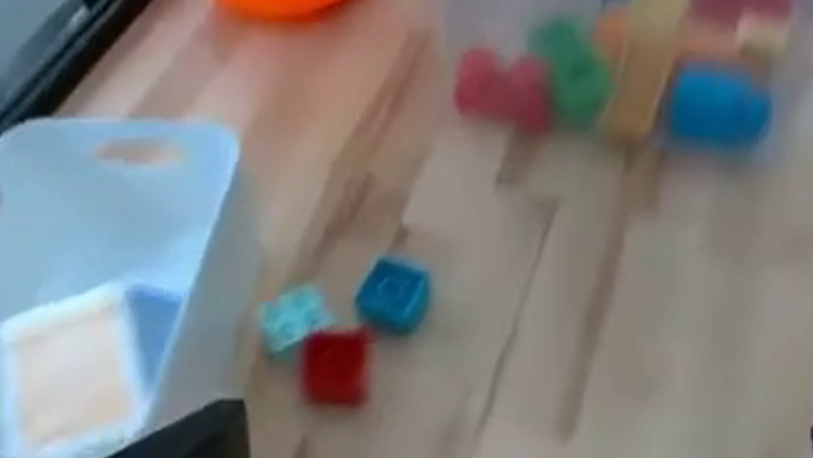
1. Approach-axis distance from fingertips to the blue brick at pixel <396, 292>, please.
Something like 0.312 m.
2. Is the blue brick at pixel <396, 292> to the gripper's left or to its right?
Hmm, left.
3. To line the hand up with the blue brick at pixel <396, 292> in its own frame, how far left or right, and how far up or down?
You'd move 0.040 m to the left and 0.095 m down.
